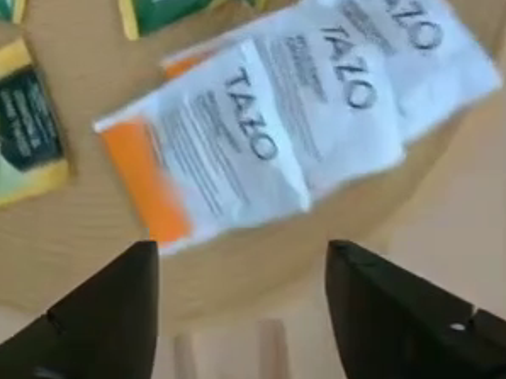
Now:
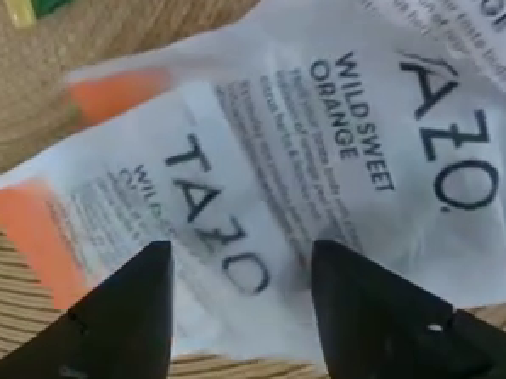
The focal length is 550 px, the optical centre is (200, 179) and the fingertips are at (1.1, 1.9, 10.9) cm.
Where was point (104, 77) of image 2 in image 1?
[181, 57]
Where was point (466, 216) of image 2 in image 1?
[360, 113]
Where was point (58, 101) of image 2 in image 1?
[141, 81]
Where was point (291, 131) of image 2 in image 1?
[283, 69]
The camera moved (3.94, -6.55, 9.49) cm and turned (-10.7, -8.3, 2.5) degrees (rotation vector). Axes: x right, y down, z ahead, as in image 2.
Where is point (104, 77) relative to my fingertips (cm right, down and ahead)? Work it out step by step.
Match in image 1: (181, 57)
Lens distortion: small
With the camera's turn undone = (181, 57) rotated by (10.7, 8.3, -2.5) degrees = (254, -59)
Parallax in x = 254 − 104 = 150 px
Pixels from centre = 254 − 200 = 54 px
Depth = (focal length × move right − pixels from centre × move ahead) ÷ parallax = (550 × 3.94 − 54 × 9.49) ÷ 150 = (2167 − 512.46) ÷ 150 = 1654.54 ÷ 150 = 11.0 cm
Right of the camera = (x − centre x) × depth ÷ focal length = (104 − 200) × 11.0 ÷ 550 = -1.9 cm
Down from the camera = (y − centre y) × depth ÷ focal length = (77 − 179) × 11.0 ÷ 550 = -2.0 cm
From the fingertips = (right, down, depth) − fingertips = (-1.9, -2.0, 11.0) − (1.1, 1.9, 10.9) = (-3.0, -3.9, 0.1) cm
Between the fingers? no
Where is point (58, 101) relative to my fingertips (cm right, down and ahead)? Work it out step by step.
Match in image 1: (141, 81)
Lens distortion: small
With the camera's turn undone = (141, 81) rotated by (10.7, 8.3, -2.5) degrees = (213, -28)
Parallax in x = 213 − 58 = 155 px
Pixels from centre = 213 − 200 = 13 px
Depth = (focal length × move right − pixels from centre × move ahead) ÷ parallax = (550 × 3.94 − 13 × 9.49) ÷ 155 = (2167 − 123.37) ÷ 155 = 2043.63 ÷ 155 = 13.2 cm
Right of the camera = (x − centre x) × depth ÷ focal length = (58 − 200) × 13.2 ÷ 550 = -3.4 cm
Down from the camera = (y − centre y) × depth ÷ focal length = (101 − 179) × 13.2 ÷ 550 = -1.9 cm
From the fingertips = (right, down, depth) − fingertips = (-3.4, -1.9, 13.2) − (1.1, 1.9, 10.9) = (-4.5, -3.8, 2.3) cm
Between the fingers? no
